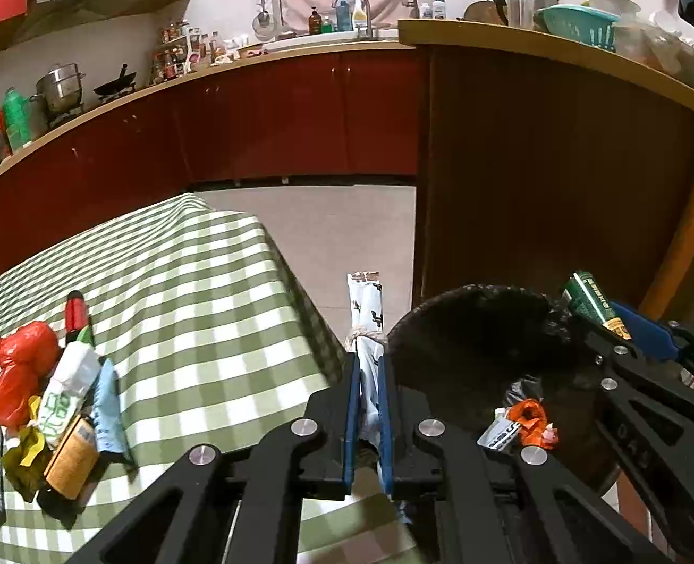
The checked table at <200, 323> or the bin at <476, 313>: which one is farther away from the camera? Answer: the bin
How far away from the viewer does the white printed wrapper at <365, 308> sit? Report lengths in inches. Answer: about 5.2 in
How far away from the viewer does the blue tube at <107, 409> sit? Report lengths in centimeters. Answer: about 14.0 cm
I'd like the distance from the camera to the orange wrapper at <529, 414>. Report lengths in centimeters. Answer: about 25.6 cm
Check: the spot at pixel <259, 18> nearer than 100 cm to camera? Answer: nope
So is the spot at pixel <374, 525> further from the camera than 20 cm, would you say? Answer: nope
